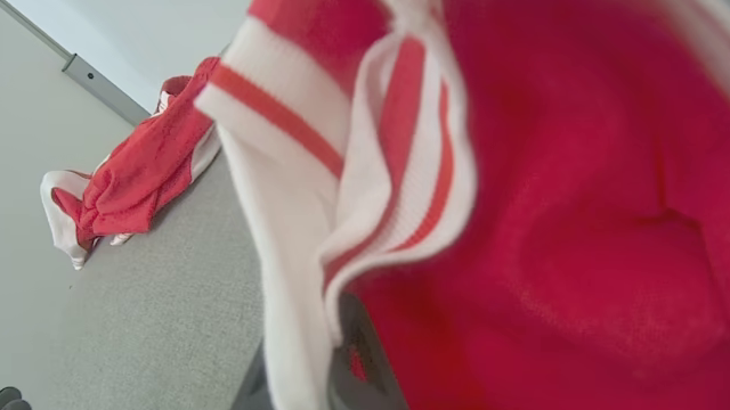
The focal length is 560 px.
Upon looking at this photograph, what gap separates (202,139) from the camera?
1.330ft

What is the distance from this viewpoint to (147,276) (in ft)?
1.295

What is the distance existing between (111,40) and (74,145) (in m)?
0.208

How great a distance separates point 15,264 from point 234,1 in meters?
0.620

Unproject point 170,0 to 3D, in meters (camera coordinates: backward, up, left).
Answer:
(-0.859, 0.310, 0.294)

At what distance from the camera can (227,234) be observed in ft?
1.144

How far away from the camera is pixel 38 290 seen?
39.22 inches

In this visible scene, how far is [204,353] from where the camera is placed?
0.303m

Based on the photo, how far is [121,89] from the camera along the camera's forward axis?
109.6cm

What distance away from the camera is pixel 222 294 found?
31.8 centimetres

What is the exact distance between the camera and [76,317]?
451 millimetres

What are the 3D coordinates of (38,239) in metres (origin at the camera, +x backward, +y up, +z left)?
(-0.995, -0.063, 0.598)

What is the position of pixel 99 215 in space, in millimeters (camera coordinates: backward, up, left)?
(-452, -9, 218)

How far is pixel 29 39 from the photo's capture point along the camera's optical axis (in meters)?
0.994

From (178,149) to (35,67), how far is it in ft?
2.591
